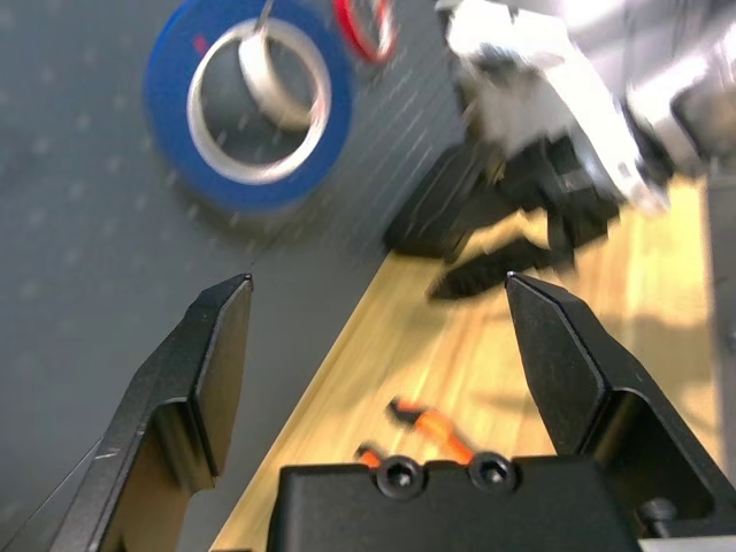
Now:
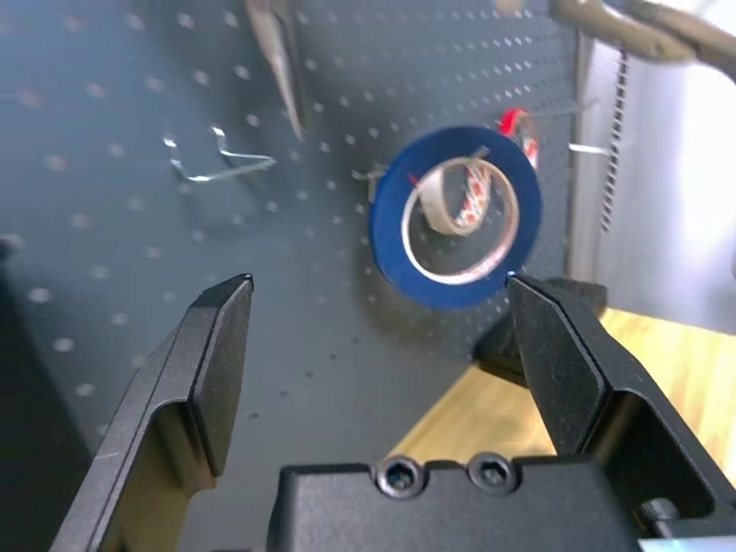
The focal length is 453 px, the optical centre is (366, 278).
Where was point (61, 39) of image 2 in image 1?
out of view
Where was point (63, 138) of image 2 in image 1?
out of view
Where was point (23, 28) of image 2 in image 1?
out of view
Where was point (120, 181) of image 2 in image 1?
out of view
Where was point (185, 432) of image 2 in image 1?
on the gripper
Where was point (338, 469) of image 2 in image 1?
on the gripper
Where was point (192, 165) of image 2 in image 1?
out of view
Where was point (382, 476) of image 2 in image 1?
on the gripper
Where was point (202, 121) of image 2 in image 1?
out of view
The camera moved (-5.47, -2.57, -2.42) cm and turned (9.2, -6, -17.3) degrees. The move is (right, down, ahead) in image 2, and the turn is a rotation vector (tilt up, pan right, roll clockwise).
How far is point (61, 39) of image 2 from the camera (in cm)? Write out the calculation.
Match in image 1: out of view, so can't triangulate
Depth ≈ 15.8 cm
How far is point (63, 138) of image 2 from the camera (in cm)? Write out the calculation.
Match in image 1: out of view, so can't triangulate
Depth ≈ 16.4 cm
